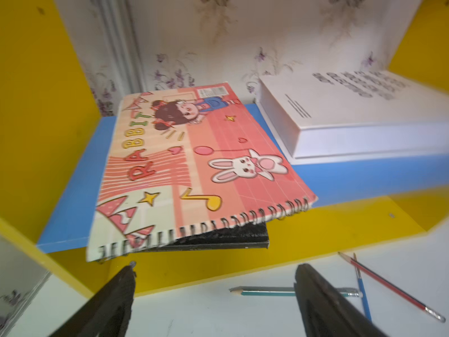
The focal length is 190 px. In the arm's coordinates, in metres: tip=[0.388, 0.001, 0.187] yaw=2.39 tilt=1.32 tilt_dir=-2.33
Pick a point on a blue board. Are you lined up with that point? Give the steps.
Blue board: pixel (81, 180)
Spot straight below the gripper: (215, 296)
Gap right in the image: about -0.140 m
Gap up in the image: about 0.100 m
Image right, in the arm's axes = (cos(yaw), sin(yaw)) = (cos(2.39), sin(2.39)) = (-0.731, 0.683)
Image up, in the arm's axes = (-sin(yaw), cos(yaw)) = (-0.683, -0.731)
Move = gap right * image right + gap up * image up = -0.140 * (-0.731, 0.683) + 0.100 * (-0.683, -0.731) = (0.034, -0.169) m
Goal = tip + move = (0.388, 0.001) + (0.034, -0.169) = (0.422, -0.168) m
Length of the move = sqrt(0.034^2 + (-0.169)^2) = 0.172 m
Lined up (within 0.02 m)? 0.172 >= 0.02, so no
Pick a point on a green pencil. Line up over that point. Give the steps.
Green pencil: pixel (271, 291)
Spot straight below the gripper: (215, 296)
Gap right in the image: about 0.077 m
Gap up in the image: about 0.050 m
Image right, in the arm's axes = (cos(yaw), sin(yaw)) = (cos(2.39), sin(2.39)) = (-0.731, 0.683)
Image up, in the arm's axes = (-sin(yaw), cos(yaw)) = (-0.683, -0.731)
Move = gap right * image right + gap up * image up = 0.077 * (-0.731, 0.683) + 0.050 * (-0.683, -0.731) = (-0.090, 0.016) m
Goal = tip + move = (0.388, 0.001) + (-0.090, 0.016) = (0.298, 0.017) m
Length of the move = sqrt((-0.090)^2 + 0.016^2) = 0.091 m
Lined up before moving (within 0.02 m)? 0.091 >= 0.02, so no
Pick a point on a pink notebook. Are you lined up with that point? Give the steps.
Pink notebook: pixel (198, 163)
Spot straight below the gripper: (215, 296)
Gap right in the image: about -0.019 m
Gap up in the image: about 0.117 m
Image right, in the arm's axes = (cos(yaw), sin(yaw)) = (cos(2.39), sin(2.39)) = (-0.731, 0.683)
Image up, in the arm's axes = (-sin(yaw), cos(yaw)) = (-0.683, -0.731)
Move = gap right * image right + gap up * image up = -0.019 * (-0.731, 0.683) + 0.117 * (-0.683, -0.731) = (-0.066, -0.099) m
Goal = tip + move = (0.388, 0.001) + (-0.066, -0.099) = (0.322, -0.098) m
Length of the move = sqrt((-0.066)^2 + (-0.099)^2) = 0.119 m
Lined up (within 0.02 m)? 0.119 >= 0.02, so no
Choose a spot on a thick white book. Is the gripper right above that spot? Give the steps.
Thick white book: pixel (359, 116)
Spot straight below the gripper: (215, 296)
Gap right in the image: about 0.154 m
Gap up in the image: about 0.149 m
Image right, in the arm's axes = (cos(yaw), sin(yaw)) = (cos(2.39), sin(2.39)) = (-0.731, 0.683)
Image up, in the arm's axes = (-sin(yaw), cos(yaw)) = (-0.683, -0.731)
Move = gap right * image right + gap up * image up = 0.154 * (-0.731, 0.683) + 0.149 * (-0.683, -0.731) = (-0.214, -0.004) m
Goal = tip + move = (0.388, 0.001) + (-0.214, -0.004) = (0.174, -0.003) m
Length of the move = sqrt((-0.214)^2 + (-0.004)^2) = 0.214 m
Lined up (within 0.02 m)? 0.214 >= 0.02, so no
